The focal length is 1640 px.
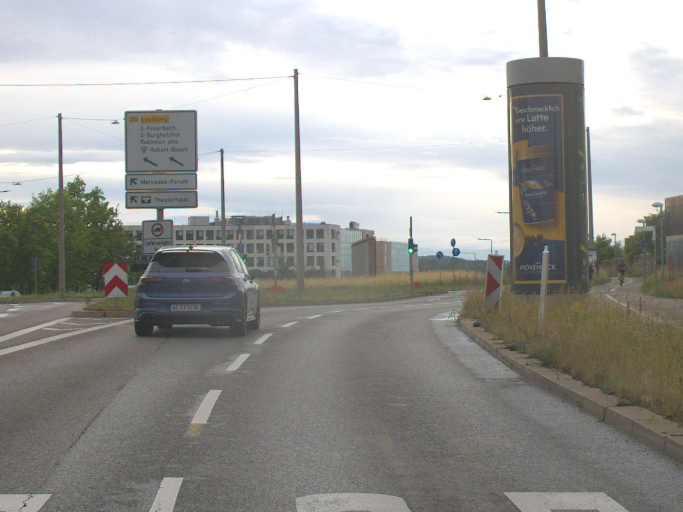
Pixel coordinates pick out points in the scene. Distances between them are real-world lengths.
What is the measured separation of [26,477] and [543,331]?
11221 mm

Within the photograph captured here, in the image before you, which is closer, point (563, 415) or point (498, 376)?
point (563, 415)

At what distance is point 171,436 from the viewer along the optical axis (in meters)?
12.7

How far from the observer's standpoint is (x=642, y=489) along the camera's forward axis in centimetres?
1010

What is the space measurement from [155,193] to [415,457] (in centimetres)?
3697

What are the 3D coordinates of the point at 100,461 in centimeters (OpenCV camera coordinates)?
(-165, 140, 1127)

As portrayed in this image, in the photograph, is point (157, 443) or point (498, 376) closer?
point (157, 443)

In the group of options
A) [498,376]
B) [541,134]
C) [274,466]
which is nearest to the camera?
[274,466]

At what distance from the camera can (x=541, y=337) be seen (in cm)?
2071

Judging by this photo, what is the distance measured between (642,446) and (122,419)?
4587 millimetres

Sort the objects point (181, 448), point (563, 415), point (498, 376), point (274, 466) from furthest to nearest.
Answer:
point (498, 376)
point (563, 415)
point (181, 448)
point (274, 466)

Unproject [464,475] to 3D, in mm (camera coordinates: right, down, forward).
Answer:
(799, 1420, 10632)

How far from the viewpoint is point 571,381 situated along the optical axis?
53.3 ft

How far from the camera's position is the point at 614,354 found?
1539 cm

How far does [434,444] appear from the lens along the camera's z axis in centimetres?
1224

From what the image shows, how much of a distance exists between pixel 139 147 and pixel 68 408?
108 feet

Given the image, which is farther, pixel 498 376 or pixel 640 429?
pixel 498 376

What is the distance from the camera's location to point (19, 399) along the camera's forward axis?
15884 millimetres

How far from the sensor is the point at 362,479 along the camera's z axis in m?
10.4

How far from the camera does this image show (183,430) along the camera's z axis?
43.1 feet

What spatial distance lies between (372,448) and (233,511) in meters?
3.04

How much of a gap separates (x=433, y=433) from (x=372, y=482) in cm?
276

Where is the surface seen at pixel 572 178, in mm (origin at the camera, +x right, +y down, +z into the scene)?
(4189, -1407, 29673)
